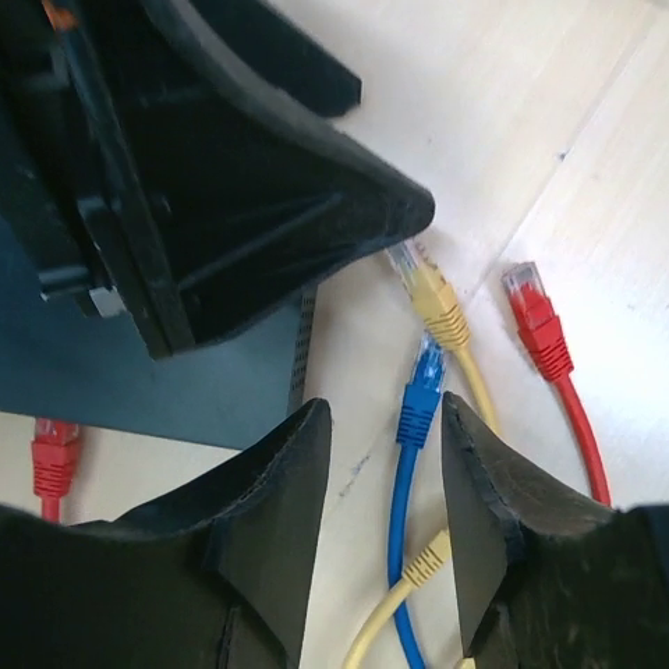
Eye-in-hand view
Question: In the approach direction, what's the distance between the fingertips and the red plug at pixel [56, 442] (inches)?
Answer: The red plug at pixel [56, 442]: 0.9 inches.

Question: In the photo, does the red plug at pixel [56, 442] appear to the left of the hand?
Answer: yes

